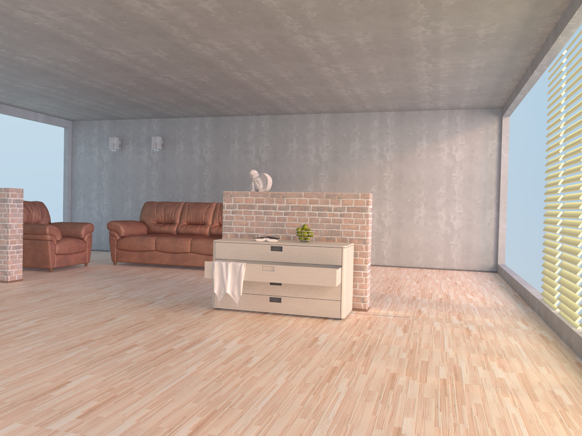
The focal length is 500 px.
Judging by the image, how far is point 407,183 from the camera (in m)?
7.94

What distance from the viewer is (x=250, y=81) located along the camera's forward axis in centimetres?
627

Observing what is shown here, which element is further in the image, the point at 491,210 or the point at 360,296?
the point at 491,210

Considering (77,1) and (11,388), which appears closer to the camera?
(11,388)

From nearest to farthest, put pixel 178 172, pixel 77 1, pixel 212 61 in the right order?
1. pixel 77 1
2. pixel 212 61
3. pixel 178 172

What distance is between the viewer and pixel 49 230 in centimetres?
644

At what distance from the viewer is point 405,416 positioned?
7.33 feet

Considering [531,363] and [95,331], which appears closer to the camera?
[531,363]

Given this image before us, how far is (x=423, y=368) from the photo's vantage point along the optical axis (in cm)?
292

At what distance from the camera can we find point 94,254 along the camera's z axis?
29.1 ft

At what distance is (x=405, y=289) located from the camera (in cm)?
577

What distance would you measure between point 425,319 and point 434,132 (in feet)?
14.2

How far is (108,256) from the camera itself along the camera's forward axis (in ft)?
28.1

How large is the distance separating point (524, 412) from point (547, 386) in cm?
45

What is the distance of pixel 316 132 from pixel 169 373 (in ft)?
20.2

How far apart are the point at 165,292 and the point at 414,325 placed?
2581mm

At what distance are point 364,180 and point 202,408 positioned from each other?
246 inches

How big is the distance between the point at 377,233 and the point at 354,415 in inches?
236

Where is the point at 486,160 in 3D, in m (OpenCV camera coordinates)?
(2.96, -0.87, 7.62)

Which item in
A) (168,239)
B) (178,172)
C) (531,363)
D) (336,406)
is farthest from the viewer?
(178,172)

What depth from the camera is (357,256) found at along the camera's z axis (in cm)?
451

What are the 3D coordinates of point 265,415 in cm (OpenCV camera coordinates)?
(-11, 87, 221)

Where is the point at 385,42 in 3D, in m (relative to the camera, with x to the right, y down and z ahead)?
(0.87, -1.63, 4.68)
